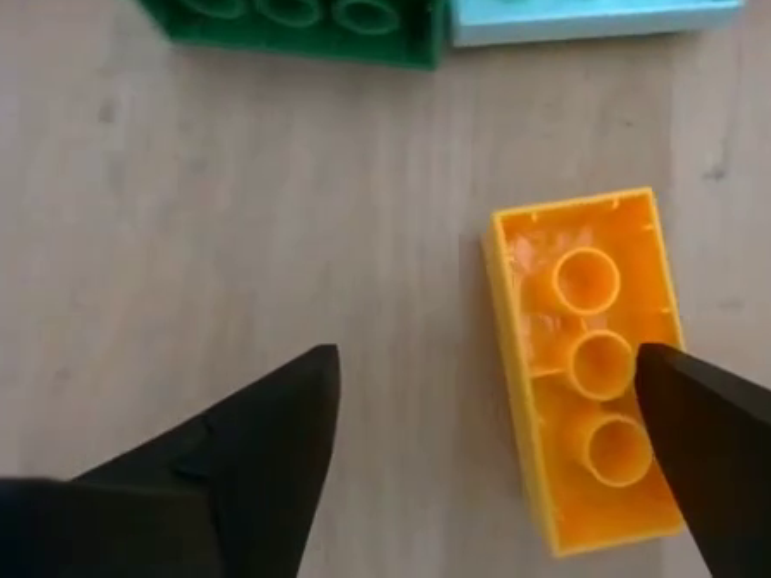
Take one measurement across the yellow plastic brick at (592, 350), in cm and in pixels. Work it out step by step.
Actual size: about 6.5 cm
Edge pixels: (566, 203), (626, 543)
Size in the image = sqrt((626 - 566)^2 + (543 - 203)^2) = 345 px
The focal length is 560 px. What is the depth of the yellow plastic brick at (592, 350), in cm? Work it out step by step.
Distance = focal length * actual size / size in the image = 560 * 6.5 / 345 = 10.6 cm
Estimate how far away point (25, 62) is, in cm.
12.6
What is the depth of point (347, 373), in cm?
12.2
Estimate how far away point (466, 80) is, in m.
0.13
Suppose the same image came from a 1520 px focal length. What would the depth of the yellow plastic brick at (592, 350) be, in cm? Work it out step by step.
Distance = focal length * actual size / size in the image = 1520 * 6.5 / 345 = 28.6 cm
